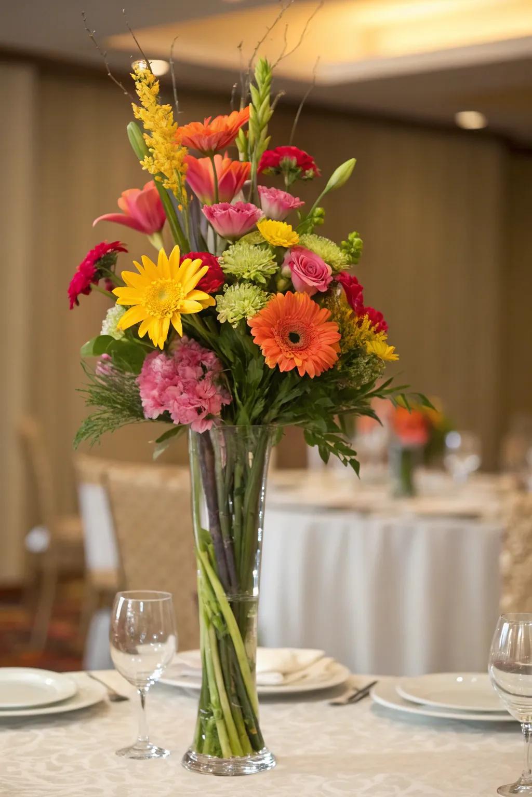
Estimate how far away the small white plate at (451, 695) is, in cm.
327.0
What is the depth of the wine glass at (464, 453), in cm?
705.9
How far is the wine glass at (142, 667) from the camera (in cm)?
297.6
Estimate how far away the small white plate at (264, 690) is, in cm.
329.3
